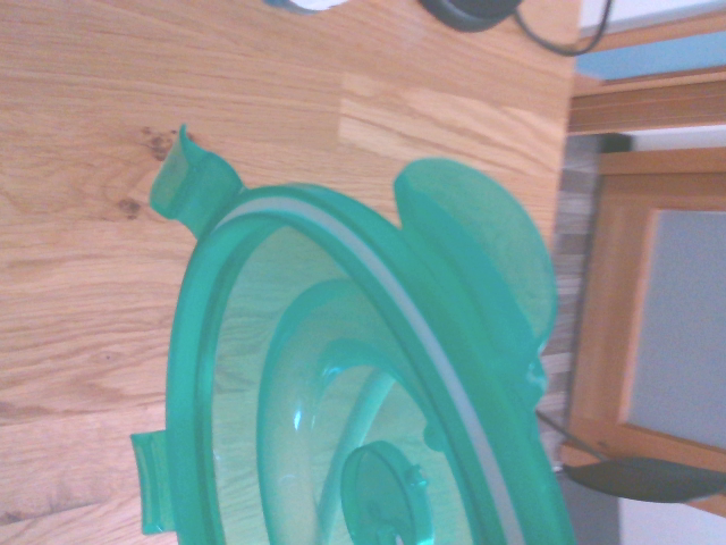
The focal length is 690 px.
<question>Straight-line distance, the surface at (108, 24) to the surface at (66, 337)?</question>
<answer>17 centimeters</answer>
<question>camera to the surface at (31, 59) distance pls</question>
<answer>35 centimeters</answer>
<question>Say the depth of the surface at (540, 66).</question>
<answer>61 centimeters</answer>
<question>The surface at (3, 65) is how far from the camera?</question>
<answer>34 centimeters</answer>
<question>Tell me how far into the scene the surface at (532, 110) sits, measured from the camera.</question>
<answer>61 centimeters</answer>
